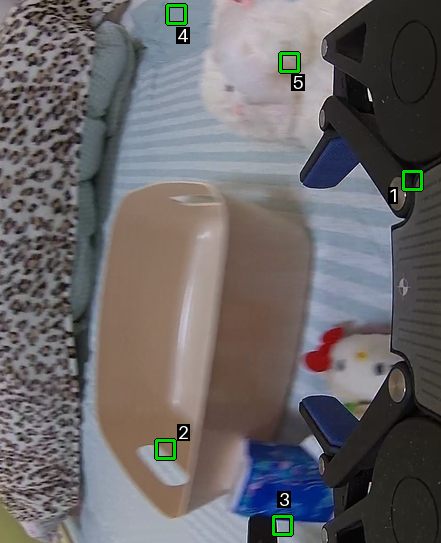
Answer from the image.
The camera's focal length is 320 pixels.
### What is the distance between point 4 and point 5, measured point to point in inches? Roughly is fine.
18

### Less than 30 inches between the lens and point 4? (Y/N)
Y.

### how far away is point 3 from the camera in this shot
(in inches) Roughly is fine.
10

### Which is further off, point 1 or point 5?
point 5

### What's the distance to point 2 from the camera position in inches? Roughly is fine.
14

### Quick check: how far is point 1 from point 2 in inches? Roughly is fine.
15

